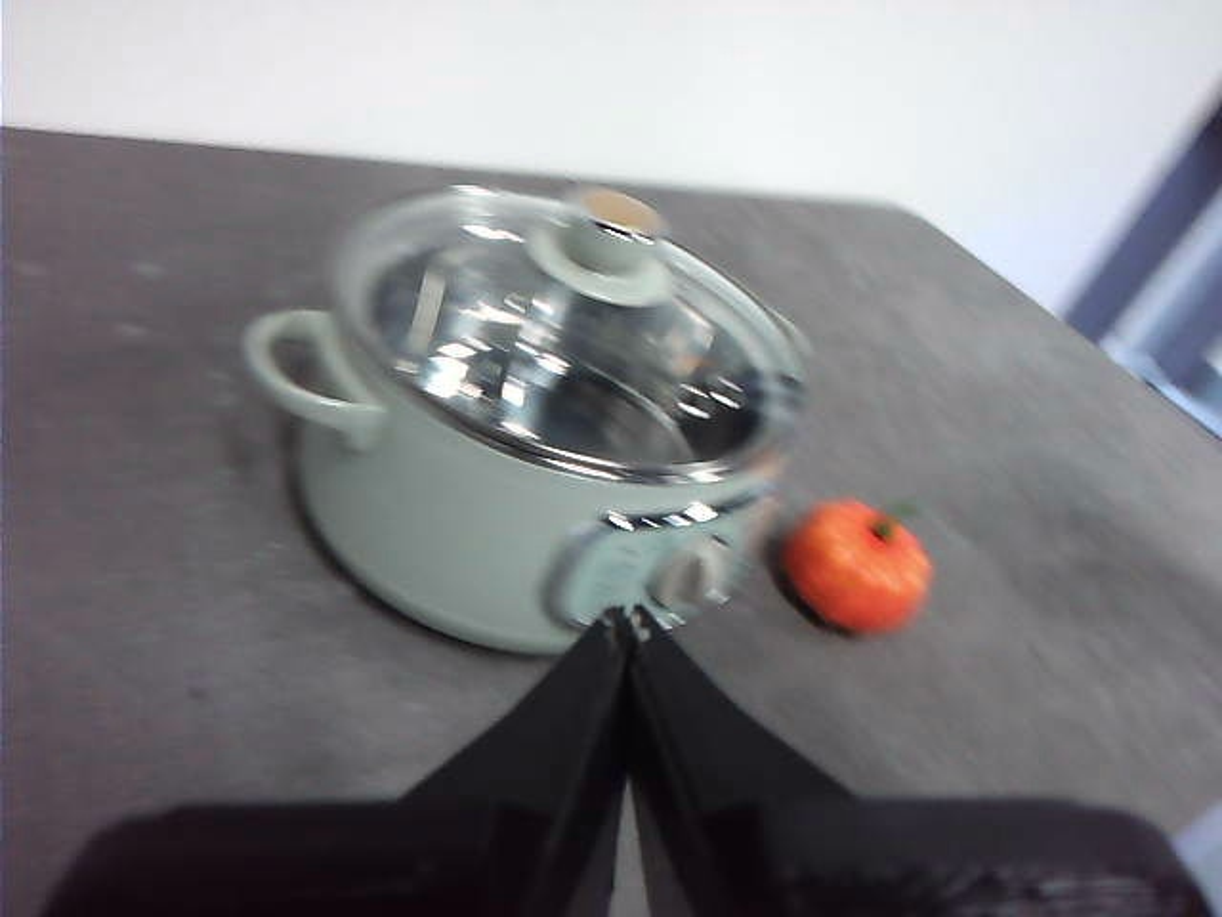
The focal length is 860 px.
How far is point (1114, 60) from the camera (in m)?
1.244
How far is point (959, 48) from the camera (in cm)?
109.1
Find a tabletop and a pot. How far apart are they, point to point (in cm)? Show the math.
Tabletop: at (153, 633), depth: about 39.0 cm
Pot: at (478, 516), depth: about 35.9 cm
Offset across the image: about 15.9 cm
Depth offset = 39.0 - 35.9 = 3.1 cm
Distance = sqrt(offset across the image^2 + depth offset^2) = sqrt(15.9^2 + 3.1^2) = 16.2 cm
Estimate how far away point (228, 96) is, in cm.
74.2
